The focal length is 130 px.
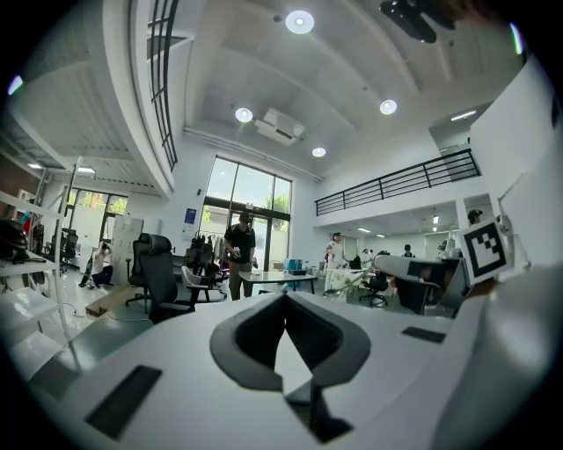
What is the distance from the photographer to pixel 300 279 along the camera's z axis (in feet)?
6.268

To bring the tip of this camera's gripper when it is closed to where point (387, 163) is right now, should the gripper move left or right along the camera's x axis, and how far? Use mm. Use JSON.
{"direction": "right", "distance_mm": 3541}

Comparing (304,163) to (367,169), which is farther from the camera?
(304,163)

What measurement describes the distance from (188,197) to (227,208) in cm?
133.4

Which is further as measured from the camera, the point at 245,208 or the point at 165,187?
the point at 245,208

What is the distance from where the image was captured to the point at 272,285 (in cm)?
405.6

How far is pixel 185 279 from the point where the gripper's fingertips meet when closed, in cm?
178.0

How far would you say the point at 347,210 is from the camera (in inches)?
181.52

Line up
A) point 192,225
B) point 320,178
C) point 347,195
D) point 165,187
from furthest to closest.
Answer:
point 320,178, point 347,195, point 192,225, point 165,187

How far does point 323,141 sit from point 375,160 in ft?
7.684

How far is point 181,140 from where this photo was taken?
3.462m

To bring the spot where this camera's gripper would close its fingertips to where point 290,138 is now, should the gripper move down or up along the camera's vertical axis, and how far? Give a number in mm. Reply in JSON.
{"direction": "up", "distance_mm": 2847}

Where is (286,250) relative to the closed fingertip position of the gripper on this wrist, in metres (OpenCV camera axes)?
(0.165, 1.015, 5.351)

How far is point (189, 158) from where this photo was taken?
12.163 feet

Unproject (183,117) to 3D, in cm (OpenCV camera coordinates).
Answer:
(-311.4, -342.2, 289.4)

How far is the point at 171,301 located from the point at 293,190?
5.595 metres

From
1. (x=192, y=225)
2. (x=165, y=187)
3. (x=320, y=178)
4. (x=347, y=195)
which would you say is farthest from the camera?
(x=320, y=178)

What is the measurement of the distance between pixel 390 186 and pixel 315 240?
3.688 meters

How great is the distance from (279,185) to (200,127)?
156.35 inches

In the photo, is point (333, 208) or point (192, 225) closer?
point (192, 225)

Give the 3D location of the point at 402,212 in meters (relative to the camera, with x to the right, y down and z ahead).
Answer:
(3.483, -0.383, 3.061)

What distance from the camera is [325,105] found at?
11.627 ft

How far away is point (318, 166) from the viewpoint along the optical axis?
634.0 cm

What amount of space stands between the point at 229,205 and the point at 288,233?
104.31 inches

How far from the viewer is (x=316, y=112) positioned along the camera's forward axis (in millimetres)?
3854

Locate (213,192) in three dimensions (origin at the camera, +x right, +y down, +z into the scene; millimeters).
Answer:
(-2390, -1164, 4236)

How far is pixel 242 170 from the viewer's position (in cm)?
495.7
